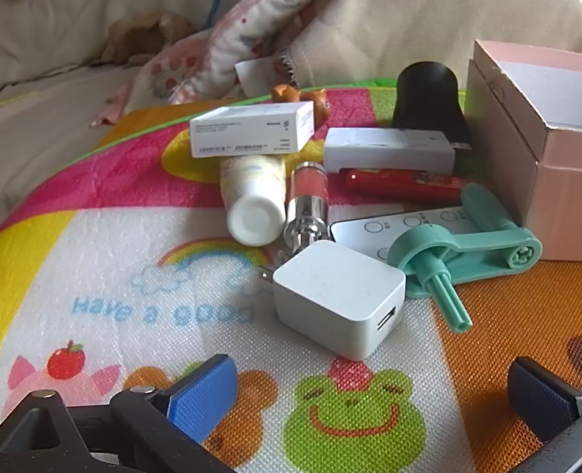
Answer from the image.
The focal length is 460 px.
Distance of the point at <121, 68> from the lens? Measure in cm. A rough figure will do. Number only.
87

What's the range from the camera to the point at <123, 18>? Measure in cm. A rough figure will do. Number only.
97

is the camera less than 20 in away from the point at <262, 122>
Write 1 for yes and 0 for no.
1

